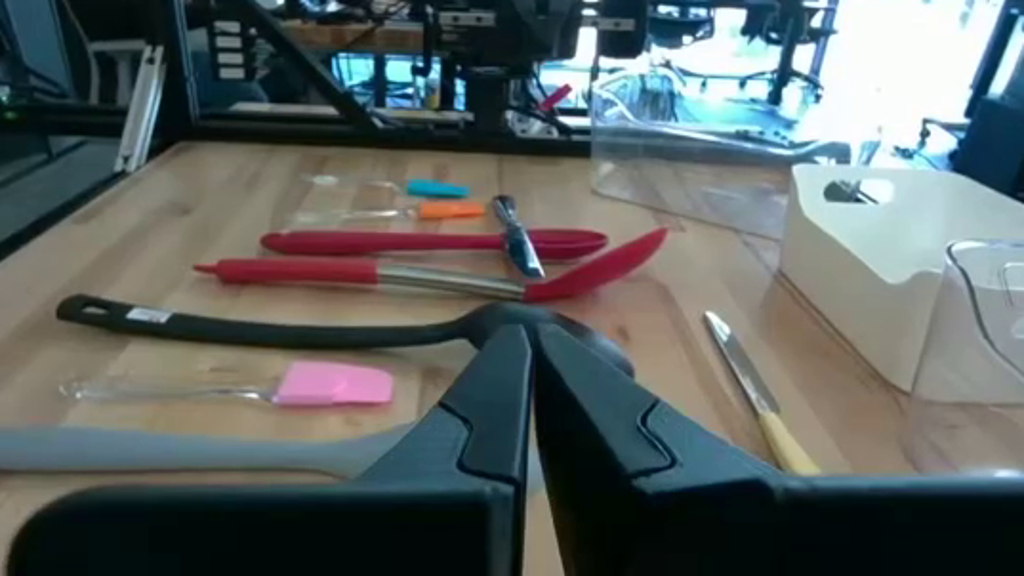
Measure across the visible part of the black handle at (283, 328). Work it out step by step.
True span: about 24.0 cm
Opposite edges: (58, 312), (446, 340)
Span in pixels = sqrt((446 - 58)^2 + (340 - 312)^2) = 389 px
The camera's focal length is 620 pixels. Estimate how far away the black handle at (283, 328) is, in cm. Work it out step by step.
Depth = focal length * true span / span in pixels = 620 * 24.0 / 389 = 38.3 cm
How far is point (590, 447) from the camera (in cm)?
7.3
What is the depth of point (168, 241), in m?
0.490
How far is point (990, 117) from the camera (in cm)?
320.1
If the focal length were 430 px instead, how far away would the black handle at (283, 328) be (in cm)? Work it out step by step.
Depth = focal length * true span / span in pixels = 430 * 24.0 / 389 = 26.5 cm
